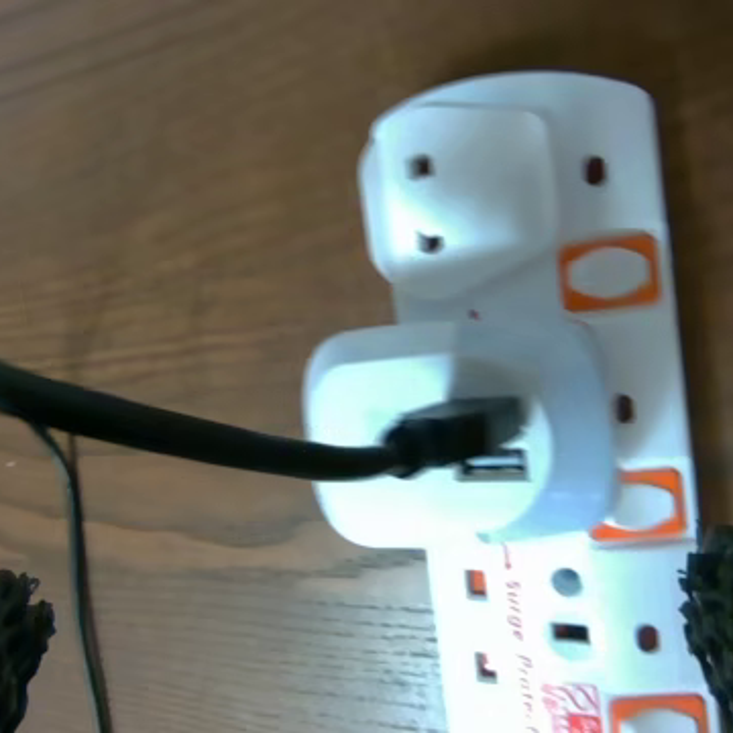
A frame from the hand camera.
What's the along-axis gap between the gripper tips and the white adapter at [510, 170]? Around 3.6 inches.
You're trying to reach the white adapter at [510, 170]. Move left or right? Right.
